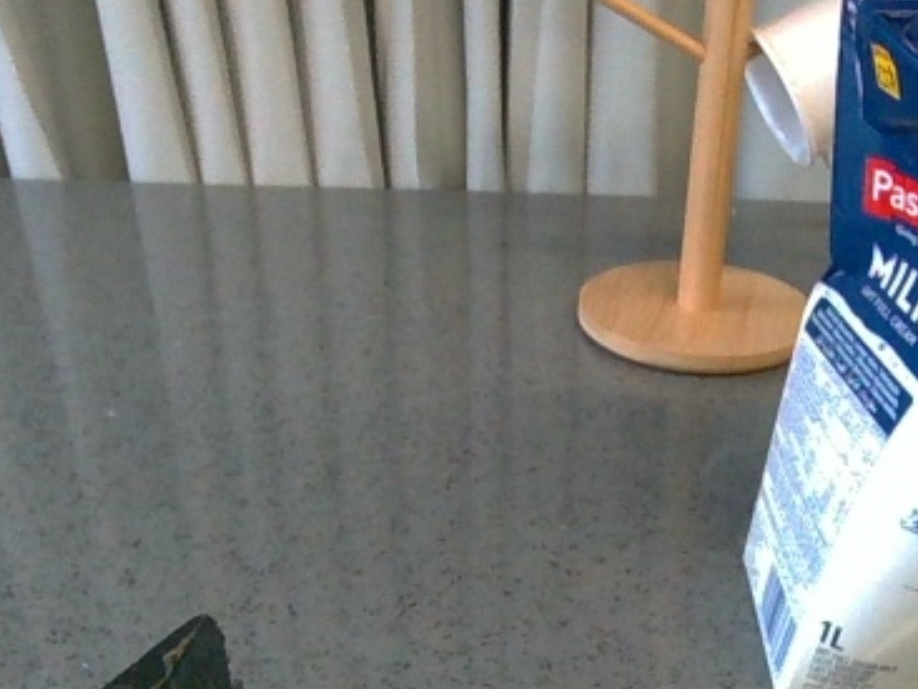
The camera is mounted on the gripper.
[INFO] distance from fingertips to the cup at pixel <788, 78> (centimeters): 40.3
